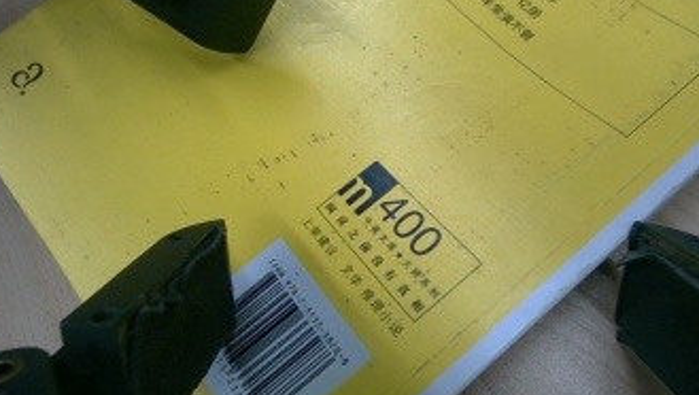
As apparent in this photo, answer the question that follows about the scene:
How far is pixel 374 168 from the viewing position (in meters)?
0.109

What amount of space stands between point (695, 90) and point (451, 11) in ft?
0.198

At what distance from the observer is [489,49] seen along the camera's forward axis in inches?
4.55

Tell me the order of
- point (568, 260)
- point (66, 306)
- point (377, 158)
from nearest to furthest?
point (568, 260) → point (377, 158) → point (66, 306)

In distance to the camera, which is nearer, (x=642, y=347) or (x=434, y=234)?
(x=642, y=347)

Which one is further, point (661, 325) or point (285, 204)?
point (285, 204)

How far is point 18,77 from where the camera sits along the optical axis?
138 millimetres

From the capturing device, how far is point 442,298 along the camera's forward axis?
0.301 feet

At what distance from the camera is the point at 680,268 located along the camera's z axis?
6.5 centimetres

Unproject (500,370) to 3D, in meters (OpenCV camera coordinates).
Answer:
(0.033, 0.038, 0.097)

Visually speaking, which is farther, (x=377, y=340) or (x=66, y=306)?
(x=66, y=306)

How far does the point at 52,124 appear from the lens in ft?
0.413

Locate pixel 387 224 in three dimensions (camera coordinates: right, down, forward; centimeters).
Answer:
(0.9, 0.6, 10.2)

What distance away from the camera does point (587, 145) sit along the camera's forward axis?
100 mm

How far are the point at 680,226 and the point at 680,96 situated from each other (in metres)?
0.030

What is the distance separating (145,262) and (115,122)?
0.062 m

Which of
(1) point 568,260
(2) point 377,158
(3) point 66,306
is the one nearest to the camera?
(1) point 568,260

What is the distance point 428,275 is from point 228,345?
0.042m

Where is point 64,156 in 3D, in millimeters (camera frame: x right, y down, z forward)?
(-70, -10, 119)

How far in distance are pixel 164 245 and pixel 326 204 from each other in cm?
3.9

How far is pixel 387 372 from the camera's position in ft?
0.288

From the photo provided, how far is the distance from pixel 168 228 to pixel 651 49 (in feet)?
0.394

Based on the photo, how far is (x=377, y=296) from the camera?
0.095 m
